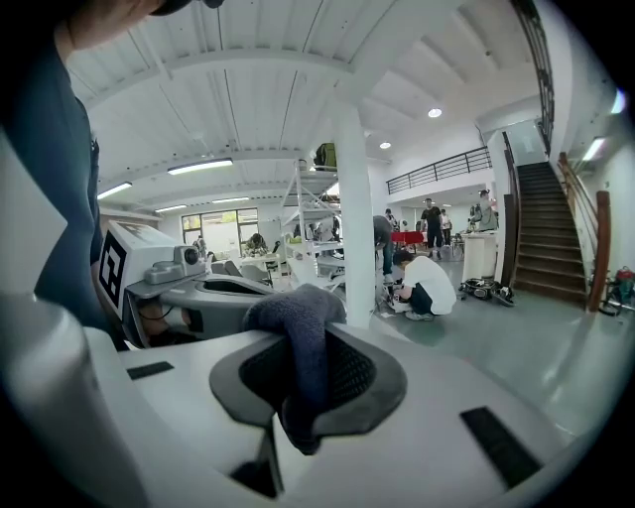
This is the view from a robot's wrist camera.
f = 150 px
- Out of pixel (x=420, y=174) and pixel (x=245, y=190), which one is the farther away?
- Pixel (x=420, y=174)
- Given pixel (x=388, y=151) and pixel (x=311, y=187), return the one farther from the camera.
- Pixel (x=388, y=151)
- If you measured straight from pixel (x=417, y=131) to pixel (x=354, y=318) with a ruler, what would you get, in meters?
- 7.78 m
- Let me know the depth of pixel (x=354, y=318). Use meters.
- 1.57 m
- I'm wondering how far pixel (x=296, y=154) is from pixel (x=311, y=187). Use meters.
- 1.20 m
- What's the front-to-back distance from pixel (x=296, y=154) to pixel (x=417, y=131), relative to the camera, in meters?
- 2.08 m
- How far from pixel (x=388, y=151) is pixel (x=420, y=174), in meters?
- 2.04 m
